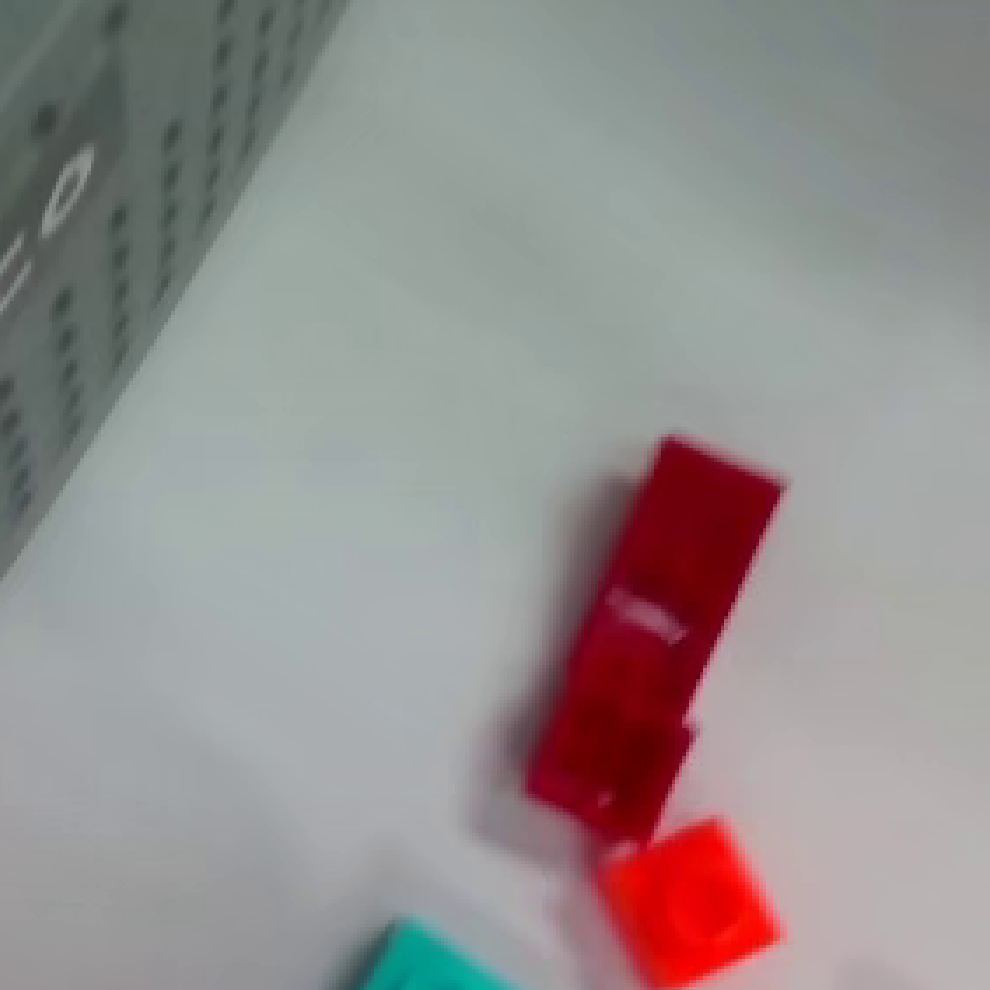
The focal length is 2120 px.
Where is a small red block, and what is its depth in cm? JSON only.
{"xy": [690, 914], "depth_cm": 25.6}
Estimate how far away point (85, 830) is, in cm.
26.4
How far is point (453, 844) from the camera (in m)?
0.266
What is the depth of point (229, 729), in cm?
27.0
